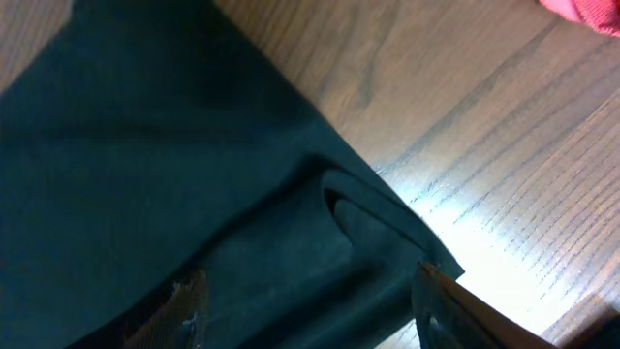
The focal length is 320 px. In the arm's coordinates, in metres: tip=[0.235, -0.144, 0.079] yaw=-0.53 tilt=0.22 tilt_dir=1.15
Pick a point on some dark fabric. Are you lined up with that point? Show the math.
Dark fabric: at (179, 170)
Spot straight below the gripper: (311, 199)
Offset right in the image ≈ -0.078 m
Offset up in the image ≈ 0.016 m
Image right, in the arm's axes = (cos(yaw), sin(yaw)) = (cos(-0.53), sin(-0.53)) = (0.863, -0.506)
Image up, in the arm's axes = (-sin(yaw), cos(yaw)) = (0.506, 0.863)
Move = offset right × image right + offset up × image up = -0.078 × (0.863, -0.506) + 0.016 × (0.506, 0.863) = (-0.059, 0.053) m
Goal = tip + move = (0.235, -0.144) + (-0.059, 0.053) = (0.176, -0.091) m
Distance to move = √((-0.059)² + 0.053²) = 0.079 m
Lined up (within 0.02 m)? 0.079 ≥ 0.02, so no
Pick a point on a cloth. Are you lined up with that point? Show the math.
Cloth: at (605, 22)
Spot straight below the gripper: (311, 199)
Offset right in the image ≈ 0.136 m
Offset up in the image ≈ 0.092 m
Image right, in the arm's axes = (cos(yaw), sin(yaw)) = (cos(-0.53), sin(-0.53)) = (0.863, -0.506)
Image up, in the arm's axes = (-sin(yaw), cos(yaw)) = (0.506, 0.863)
Move = offset right × image right + offset up × image up = 0.136 × (0.863, -0.506) + 0.092 × (0.506, 0.863) = (0.164, 0.011) m
Goal = tip + move = (0.235, -0.144) + (0.164, 0.011) = (0.399, -0.133) m
Distance to move = √(0.164² + 0.011²) = 0.164 m
Lined up (within 0.02 m)? 0.164 ≥ 0.02, so no
